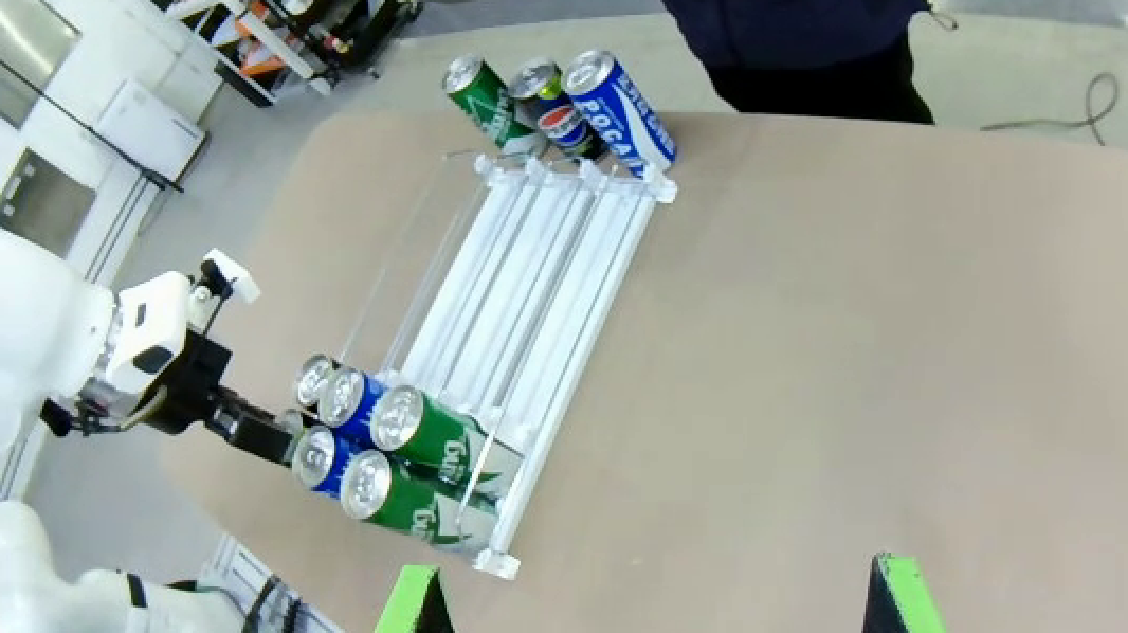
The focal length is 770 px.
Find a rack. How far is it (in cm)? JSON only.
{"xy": [513, 295], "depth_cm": 72.7}
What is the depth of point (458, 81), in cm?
71.3
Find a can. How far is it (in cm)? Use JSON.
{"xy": [597, 83], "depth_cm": 61.9}
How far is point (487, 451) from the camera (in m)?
0.589
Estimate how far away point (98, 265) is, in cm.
345.8
